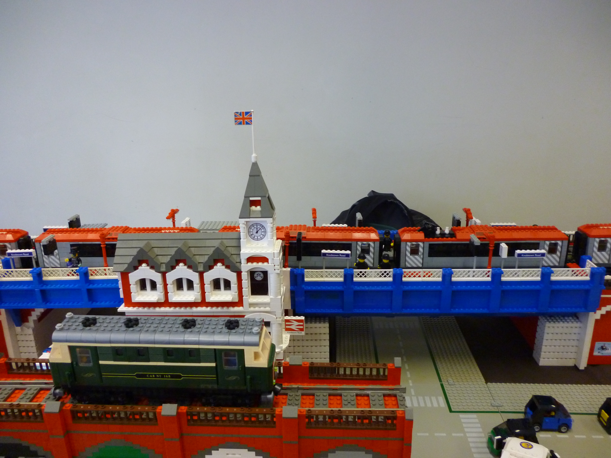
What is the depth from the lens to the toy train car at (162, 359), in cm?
55.8
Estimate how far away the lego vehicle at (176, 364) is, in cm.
55.8
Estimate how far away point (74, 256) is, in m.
0.858
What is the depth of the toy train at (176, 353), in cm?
55.8
